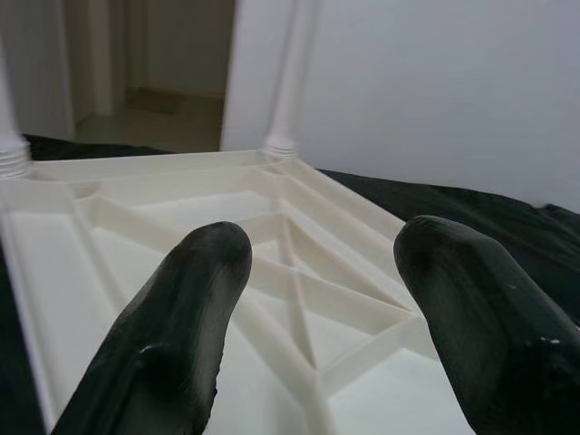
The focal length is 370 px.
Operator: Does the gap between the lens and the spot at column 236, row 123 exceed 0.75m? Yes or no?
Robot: No
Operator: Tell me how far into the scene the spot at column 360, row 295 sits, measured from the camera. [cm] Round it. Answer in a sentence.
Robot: The estimated depth of the spot at column 360, row 295 from the camera is 28cm.
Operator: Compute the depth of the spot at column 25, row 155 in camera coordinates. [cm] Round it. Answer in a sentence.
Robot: The depth of the spot at column 25, row 155 is 31cm.
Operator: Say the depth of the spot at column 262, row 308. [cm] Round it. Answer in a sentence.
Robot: Measured from the camera, the spot at column 262, row 308 is 24cm away.
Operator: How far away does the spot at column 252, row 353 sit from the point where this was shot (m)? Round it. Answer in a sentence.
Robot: Measured from the camera, the spot at column 252, row 353 is 0.21m away.
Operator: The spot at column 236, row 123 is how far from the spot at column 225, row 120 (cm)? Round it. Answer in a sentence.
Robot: The 3D distance between the spot at column 225, row 120 and the spot at column 236, row 123 comes to 2cm.
